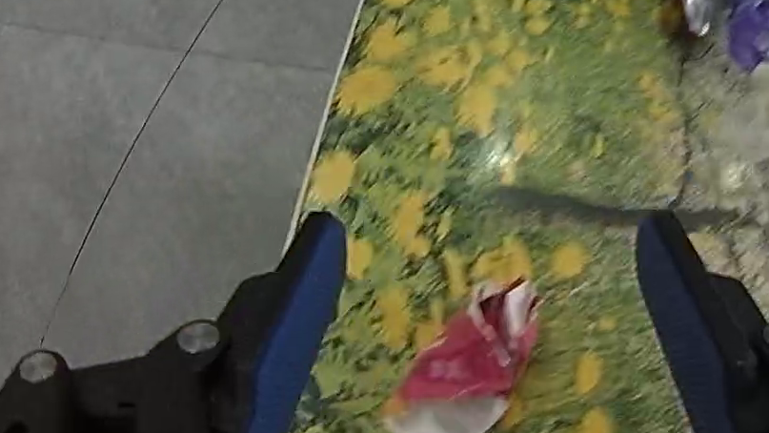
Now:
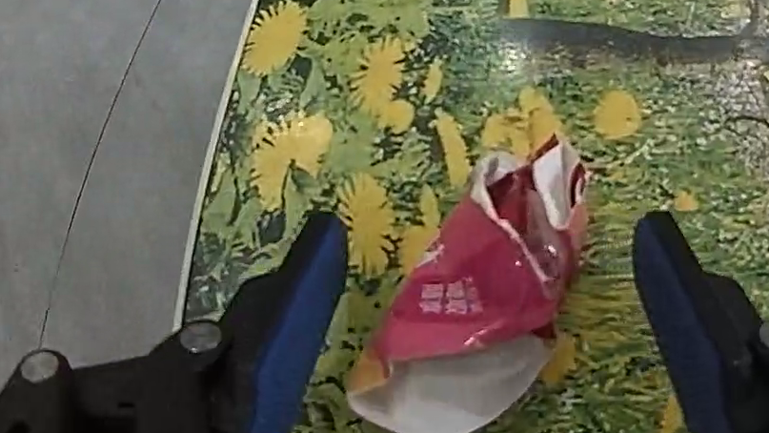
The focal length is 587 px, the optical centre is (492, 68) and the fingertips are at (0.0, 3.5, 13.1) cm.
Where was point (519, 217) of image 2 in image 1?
[496, 323]
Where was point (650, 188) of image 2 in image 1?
[582, 314]
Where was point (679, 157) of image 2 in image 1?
[606, 294]
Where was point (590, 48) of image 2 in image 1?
[556, 210]
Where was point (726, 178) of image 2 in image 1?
[637, 311]
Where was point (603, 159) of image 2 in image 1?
[554, 290]
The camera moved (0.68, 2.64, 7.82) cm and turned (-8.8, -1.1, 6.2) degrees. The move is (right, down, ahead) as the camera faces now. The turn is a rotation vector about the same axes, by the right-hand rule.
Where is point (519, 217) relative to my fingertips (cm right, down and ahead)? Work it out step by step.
Same point in image 1: (496, 323)
Lens distortion: too large to triangulate
Depth by eye ≈ 11.2 cm
Right of the camera = (x - centre x) · depth / focal length = (519 - 492) · 11.2 / 587 = 0.5 cm
Down from the camera = (y - centre y) · depth / focal length = (217 - 68) · 11.2 / 587 = 2.8 cm
From the fingertips = (right, down, depth) - fingertips = (0.5, 2.8, 11.2) - (0.0, 3.5, 13.1) = (0.5, -0.7, -1.9) cm
Between the fingers? maybe
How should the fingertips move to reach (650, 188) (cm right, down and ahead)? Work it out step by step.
Same point in image 1: (582, 314)
Lens distortion: too large to triangulate
Depth by eye ≈ 15.0 cm
Right of the camera ≈ 4.2 cm
Down from the camera ≈ 3.2 cm
From the fingertips = (right, down, depth) - fingertips = (4.2, 3.2, 15.0) - (0.0, 3.5, 13.1) = (4.2, -0.3, 1.9) cm
Between the fingers? no
